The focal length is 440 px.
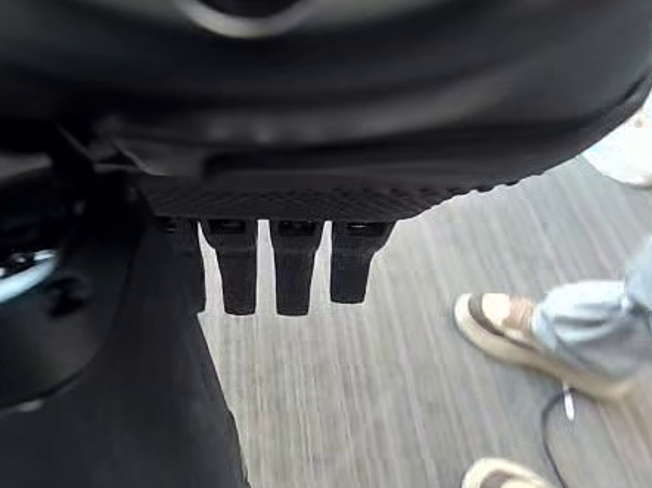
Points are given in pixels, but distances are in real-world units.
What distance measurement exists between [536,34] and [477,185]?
0.025 metres

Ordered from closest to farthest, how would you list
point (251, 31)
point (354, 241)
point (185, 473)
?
point (251, 31)
point (185, 473)
point (354, 241)

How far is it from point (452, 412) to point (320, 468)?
22.3 centimetres

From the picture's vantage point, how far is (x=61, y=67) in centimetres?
4.7

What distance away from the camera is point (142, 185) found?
7.1 centimetres

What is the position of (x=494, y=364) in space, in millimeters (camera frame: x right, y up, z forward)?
(269, -197, 751)

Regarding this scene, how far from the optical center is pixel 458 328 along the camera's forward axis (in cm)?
76.9

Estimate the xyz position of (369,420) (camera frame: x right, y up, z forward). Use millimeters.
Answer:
(59, -250, 628)

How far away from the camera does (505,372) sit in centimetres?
74.8

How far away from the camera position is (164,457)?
0.230 ft

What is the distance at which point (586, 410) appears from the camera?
0.756 metres

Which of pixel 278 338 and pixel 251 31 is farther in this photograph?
pixel 278 338

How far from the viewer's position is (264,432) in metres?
0.574

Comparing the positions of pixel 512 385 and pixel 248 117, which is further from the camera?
pixel 512 385

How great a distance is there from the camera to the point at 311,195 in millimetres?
82

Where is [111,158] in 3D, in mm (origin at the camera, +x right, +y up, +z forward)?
(-29, 12, 58)

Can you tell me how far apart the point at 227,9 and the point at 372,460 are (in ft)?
2.099

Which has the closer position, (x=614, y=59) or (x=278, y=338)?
(x=614, y=59)

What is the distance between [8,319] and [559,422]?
0.831 m

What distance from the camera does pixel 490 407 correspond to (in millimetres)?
702

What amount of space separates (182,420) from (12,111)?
0.173 feet

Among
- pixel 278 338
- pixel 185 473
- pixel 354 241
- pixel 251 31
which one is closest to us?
pixel 251 31
